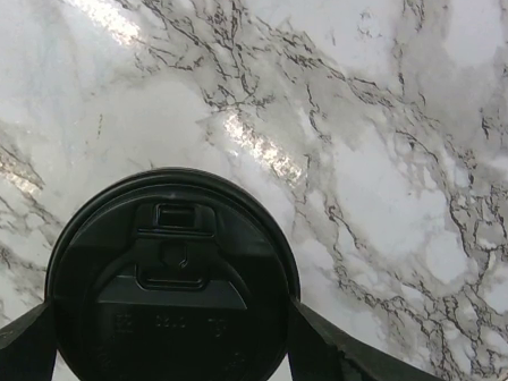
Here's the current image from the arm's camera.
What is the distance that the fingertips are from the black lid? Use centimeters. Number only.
1.5
